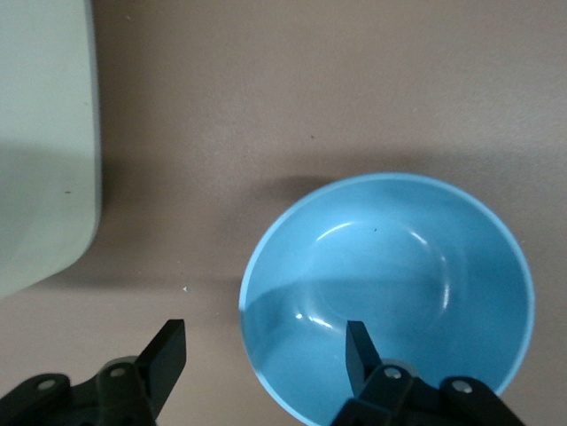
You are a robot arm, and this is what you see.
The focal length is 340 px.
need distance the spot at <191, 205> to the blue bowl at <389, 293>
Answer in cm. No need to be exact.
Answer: ~13 centimetres
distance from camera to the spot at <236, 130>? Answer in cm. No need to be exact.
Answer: ~20 centimetres
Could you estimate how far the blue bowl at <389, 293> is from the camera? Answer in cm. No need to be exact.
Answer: ~21 centimetres
